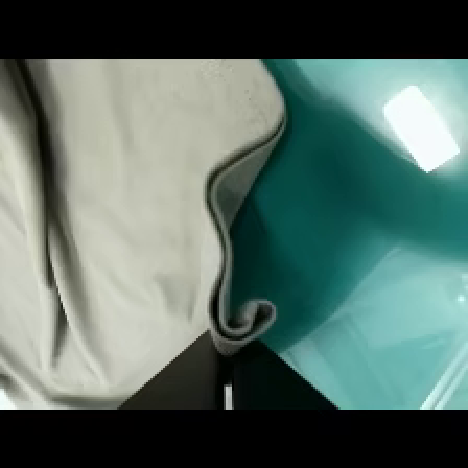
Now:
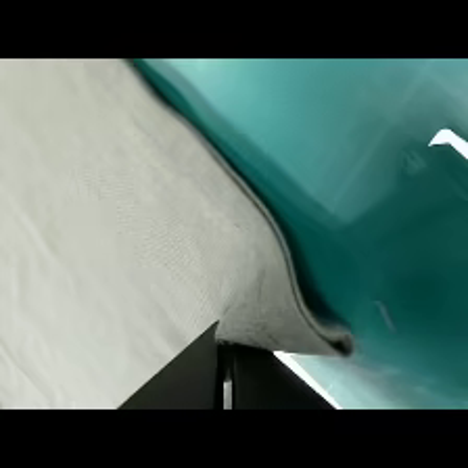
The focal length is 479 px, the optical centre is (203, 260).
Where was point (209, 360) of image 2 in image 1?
on the gripper
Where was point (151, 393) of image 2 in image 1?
on the gripper
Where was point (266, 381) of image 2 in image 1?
on the gripper
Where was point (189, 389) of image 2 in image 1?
on the gripper
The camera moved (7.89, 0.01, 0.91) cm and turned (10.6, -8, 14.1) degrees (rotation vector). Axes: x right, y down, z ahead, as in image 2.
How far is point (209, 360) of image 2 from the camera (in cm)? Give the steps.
Match in image 1: it moves with the camera, so can't triangulate
Estimated depth: about 13.1 cm
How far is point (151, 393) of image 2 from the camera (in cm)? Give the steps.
Match in image 1: it moves with the camera, so can't triangulate
Estimated depth: about 11.2 cm
